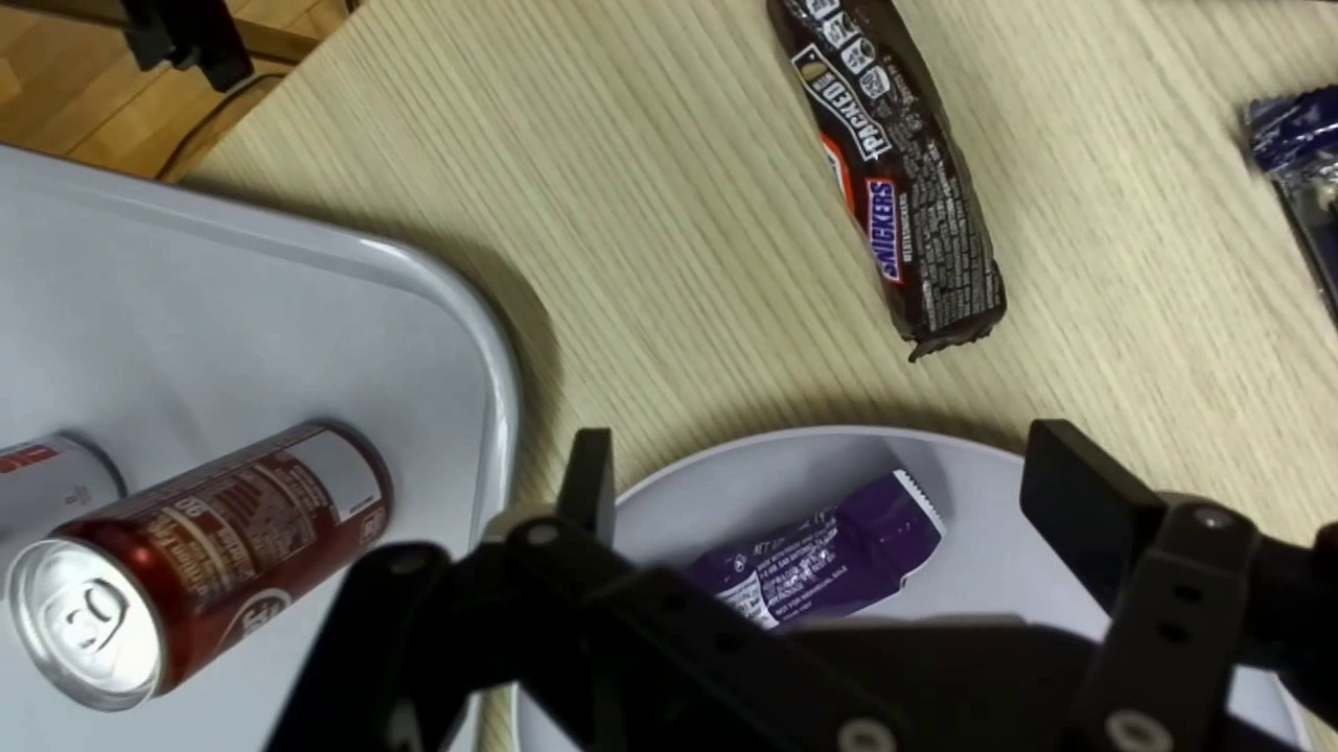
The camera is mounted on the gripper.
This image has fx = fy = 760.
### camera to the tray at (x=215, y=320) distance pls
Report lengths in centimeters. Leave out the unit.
30.7

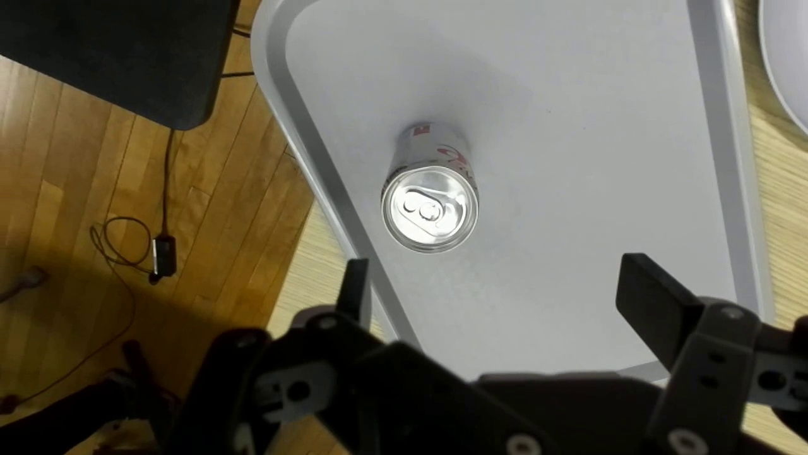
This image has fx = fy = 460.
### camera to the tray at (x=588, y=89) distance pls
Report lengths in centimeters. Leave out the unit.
32.5

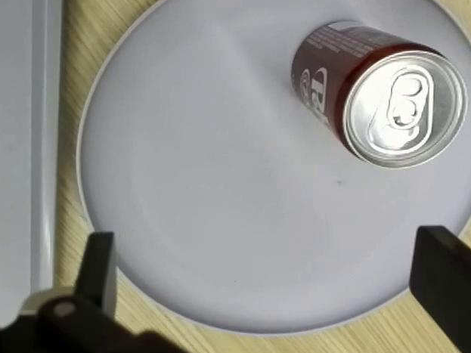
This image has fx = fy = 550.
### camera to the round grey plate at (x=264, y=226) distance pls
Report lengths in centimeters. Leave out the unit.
38.7

